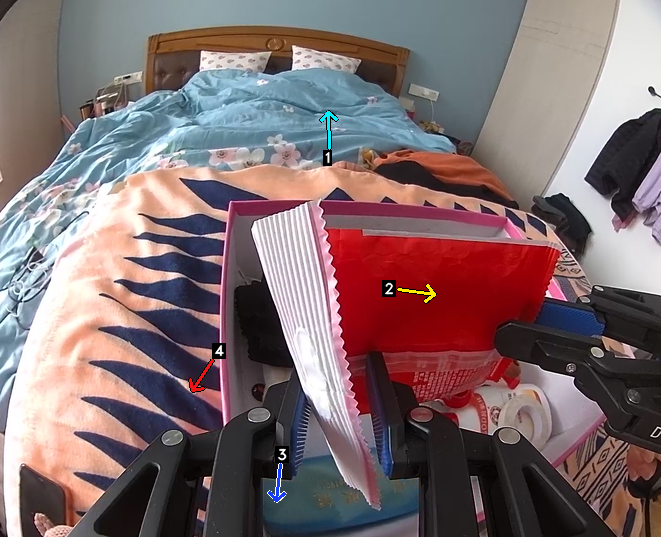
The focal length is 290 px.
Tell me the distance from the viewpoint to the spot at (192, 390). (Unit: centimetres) 20.1 centimetres
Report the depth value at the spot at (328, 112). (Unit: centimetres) 123.7 centimetres
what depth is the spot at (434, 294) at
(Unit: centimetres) 10.9 centimetres
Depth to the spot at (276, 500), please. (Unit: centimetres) 13.9 centimetres
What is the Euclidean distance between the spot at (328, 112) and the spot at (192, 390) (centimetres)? 133.7 centimetres
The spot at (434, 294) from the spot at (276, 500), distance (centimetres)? 16.0 centimetres
